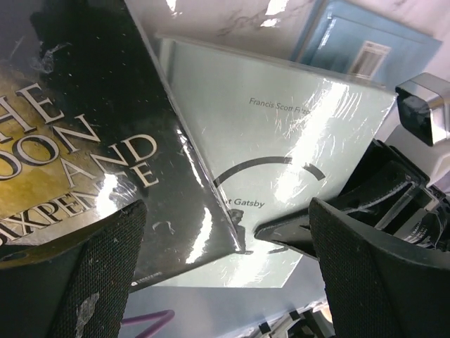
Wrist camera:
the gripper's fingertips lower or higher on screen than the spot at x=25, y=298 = higher
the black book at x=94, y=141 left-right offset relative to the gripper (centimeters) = 6.0 left
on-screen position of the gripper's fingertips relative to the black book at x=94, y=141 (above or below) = below
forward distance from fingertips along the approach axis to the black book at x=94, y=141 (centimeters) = 1.0
